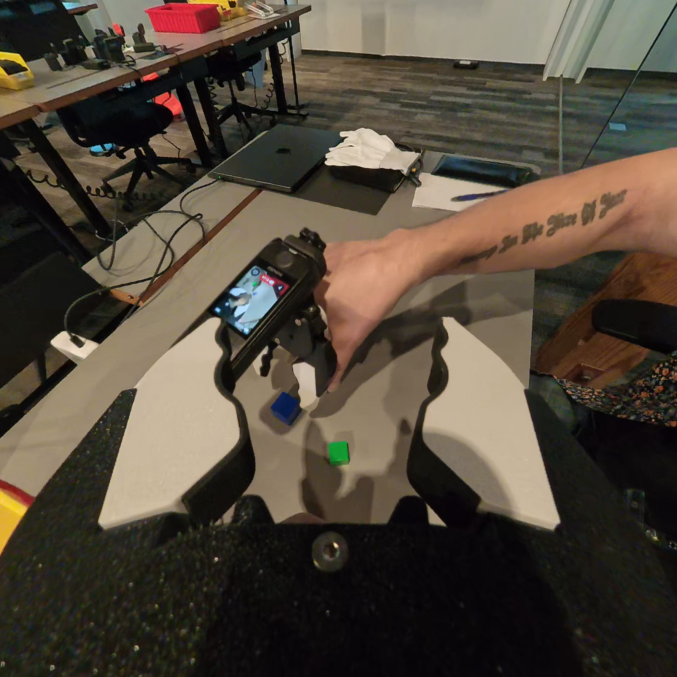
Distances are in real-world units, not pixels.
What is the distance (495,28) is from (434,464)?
556.5cm

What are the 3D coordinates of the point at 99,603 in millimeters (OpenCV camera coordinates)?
(-36, 39, 45)

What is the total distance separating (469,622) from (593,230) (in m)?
0.363

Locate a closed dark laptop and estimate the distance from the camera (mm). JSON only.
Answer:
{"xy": [274, 157], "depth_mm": 763}

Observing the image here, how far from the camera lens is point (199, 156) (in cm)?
241.4

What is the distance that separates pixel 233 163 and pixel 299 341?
2.321 feet

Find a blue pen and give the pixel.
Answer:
(479, 196)

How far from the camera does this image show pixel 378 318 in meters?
0.269

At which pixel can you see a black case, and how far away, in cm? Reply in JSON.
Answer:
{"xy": [479, 171], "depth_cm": 69.7}

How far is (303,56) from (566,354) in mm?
5577

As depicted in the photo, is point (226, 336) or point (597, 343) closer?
point (226, 336)

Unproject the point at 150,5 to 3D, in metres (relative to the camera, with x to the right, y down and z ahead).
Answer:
(-3.020, -5.314, 4.864)

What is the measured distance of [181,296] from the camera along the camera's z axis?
1.654 feet

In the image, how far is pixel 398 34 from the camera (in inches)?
159.83

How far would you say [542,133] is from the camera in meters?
2.747

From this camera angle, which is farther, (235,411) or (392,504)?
(392,504)

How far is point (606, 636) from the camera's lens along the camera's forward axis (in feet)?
0.144

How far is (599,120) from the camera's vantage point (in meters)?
2.891

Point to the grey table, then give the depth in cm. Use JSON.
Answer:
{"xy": [396, 354], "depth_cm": 42.5}

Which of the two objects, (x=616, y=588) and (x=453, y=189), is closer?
(x=616, y=588)

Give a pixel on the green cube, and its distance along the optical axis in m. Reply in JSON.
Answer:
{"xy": [338, 452], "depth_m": 0.328}

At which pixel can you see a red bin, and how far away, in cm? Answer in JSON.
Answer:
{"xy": [185, 17], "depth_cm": 196.2}

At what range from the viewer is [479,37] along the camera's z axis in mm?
3835
